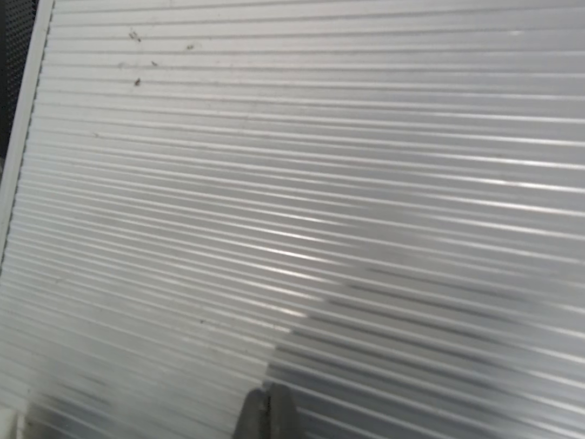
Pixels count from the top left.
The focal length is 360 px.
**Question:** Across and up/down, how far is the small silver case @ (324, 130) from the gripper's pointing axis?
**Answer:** Right 1.4 centimetres; up 5.8 centimetres.

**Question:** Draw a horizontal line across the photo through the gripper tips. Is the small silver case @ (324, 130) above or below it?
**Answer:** Above.

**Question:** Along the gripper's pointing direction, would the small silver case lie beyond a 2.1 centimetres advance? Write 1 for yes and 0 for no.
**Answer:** 1

